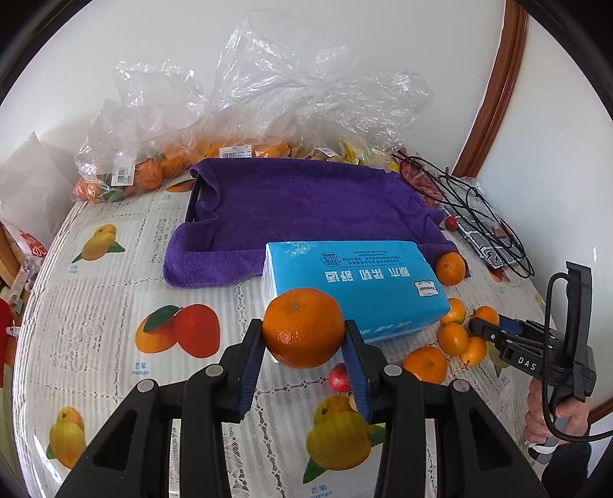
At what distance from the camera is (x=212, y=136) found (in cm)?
30.3

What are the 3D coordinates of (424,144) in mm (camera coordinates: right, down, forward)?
(324, -325, 511)

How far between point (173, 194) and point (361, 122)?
295 mm

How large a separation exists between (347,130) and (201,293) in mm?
306

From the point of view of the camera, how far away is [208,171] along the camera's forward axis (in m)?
0.30

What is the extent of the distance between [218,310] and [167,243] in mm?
110

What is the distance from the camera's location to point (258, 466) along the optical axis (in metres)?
0.12

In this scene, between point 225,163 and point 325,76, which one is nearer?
point 325,76

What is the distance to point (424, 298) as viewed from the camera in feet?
0.59

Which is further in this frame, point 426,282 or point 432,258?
point 432,258

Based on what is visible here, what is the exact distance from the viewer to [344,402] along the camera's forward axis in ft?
0.55

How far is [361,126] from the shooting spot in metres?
0.30

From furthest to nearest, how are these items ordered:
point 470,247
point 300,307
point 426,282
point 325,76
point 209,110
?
1. point 470,247
2. point 325,76
3. point 209,110
4. point 426,282
5. point 300,307

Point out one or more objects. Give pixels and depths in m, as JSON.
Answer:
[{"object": "purple towel", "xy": [306, 207], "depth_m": 0.320}, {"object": "blue tissue pack", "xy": [359, 282], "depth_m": 0.174}]

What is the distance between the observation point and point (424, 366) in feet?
0.55

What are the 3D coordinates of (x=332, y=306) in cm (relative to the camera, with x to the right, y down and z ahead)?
(1.3, 1.8, 10.7)

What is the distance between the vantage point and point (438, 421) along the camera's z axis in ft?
0.19

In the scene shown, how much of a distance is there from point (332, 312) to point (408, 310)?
0.315 ft
